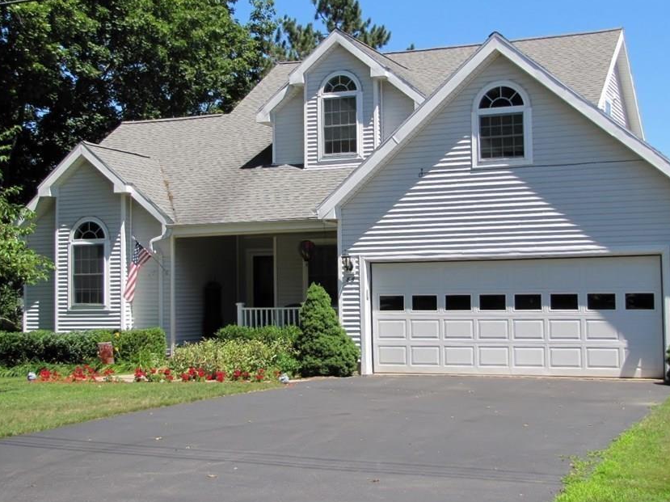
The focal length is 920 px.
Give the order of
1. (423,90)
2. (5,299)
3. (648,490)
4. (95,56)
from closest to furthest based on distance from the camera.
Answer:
(648,490) → (423,90) → (95,56) → (5,299)

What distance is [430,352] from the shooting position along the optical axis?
1892cm

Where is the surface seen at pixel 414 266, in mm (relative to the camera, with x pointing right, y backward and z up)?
(1638, -19034, -317)

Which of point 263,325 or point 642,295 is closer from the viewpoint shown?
point 642,295

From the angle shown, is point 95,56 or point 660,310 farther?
point 95,56

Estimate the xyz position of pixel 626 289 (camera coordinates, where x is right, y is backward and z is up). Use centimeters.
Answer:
(547, -1725, -73)

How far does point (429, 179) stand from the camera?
61.1ft

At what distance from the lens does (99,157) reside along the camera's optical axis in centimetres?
2257

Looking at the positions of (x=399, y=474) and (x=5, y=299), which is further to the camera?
(x=5, y=299)

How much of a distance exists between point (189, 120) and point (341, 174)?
23.2ft

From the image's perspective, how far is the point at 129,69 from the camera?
3196 centimetres

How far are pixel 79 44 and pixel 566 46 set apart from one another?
15.0m

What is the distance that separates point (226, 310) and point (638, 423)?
14.3m

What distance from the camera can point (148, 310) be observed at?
902 inches

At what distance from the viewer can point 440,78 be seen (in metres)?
23.6

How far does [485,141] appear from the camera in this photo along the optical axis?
1825 centimetres

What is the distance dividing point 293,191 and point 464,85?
5.38 meters

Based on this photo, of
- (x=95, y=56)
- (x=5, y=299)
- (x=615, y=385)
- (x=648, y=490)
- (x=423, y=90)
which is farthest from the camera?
(x=5, y=299)

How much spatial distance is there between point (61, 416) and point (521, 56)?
1063 cm

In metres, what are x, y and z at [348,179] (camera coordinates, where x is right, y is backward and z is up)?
(0.28, -19.00, 1.47)

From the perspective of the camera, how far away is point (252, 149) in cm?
2478

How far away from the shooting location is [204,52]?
32835mm

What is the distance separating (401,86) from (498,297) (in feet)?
20.3
